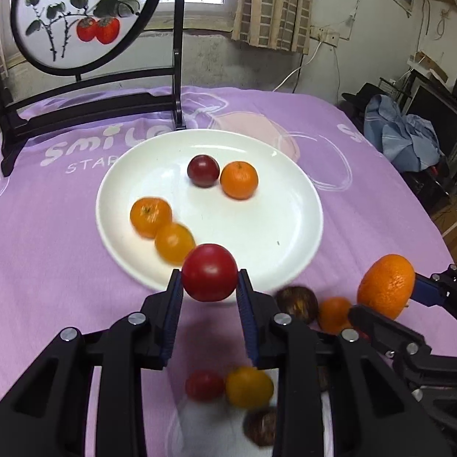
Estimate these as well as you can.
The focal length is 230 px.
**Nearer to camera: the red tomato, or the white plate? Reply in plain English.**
The red tomato is closer to the camera.

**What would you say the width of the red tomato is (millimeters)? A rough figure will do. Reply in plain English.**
Around 28 mm across.

